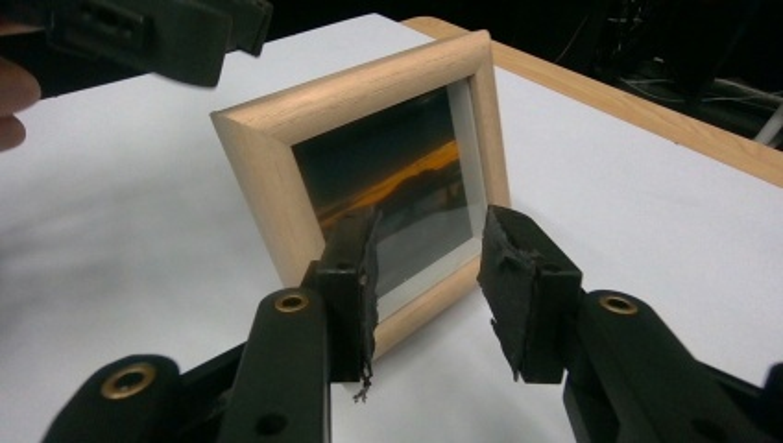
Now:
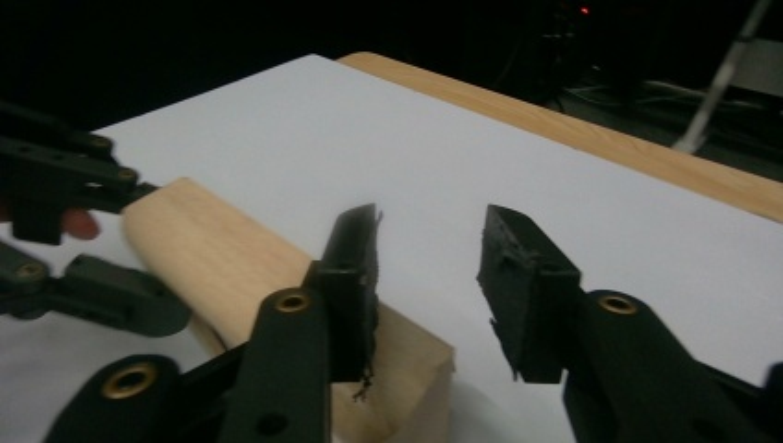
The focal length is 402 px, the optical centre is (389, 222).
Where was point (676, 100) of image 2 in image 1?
[743, 102]
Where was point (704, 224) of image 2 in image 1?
out of view
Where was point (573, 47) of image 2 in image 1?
[637, 34]
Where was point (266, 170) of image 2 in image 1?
hidden
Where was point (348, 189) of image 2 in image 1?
hidden
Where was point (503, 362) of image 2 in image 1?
hidden
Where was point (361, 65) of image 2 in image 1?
[424, 29]
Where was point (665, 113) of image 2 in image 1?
[730, 115]
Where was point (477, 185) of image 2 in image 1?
[563, 173]
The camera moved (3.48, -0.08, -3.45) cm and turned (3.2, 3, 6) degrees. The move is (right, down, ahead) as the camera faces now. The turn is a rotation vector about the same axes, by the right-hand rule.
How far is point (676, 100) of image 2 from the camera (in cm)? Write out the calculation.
In image 1: (743, 102)
Lens distortion: small
Corrected for the turn = (743, 102) rotated by (-3.2, -3, -6) degrees = (690, 98)
Disparity in x = 690 - 676 = 14 px
Pixels from centre = 690 - 389 = 301 px
Depth = (focal length * move right - pixels from centre * move ahead) / disparity = (402 * 3.48 - 301 * (-3.45)) / 14 = (1398.96 - (-1038.45)) / 14 = 2437.41 / 14 = 174.1 cm
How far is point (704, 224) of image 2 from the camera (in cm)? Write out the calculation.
In image 1: out of view, so can't triangulate
Depth ~ 29.3 cm
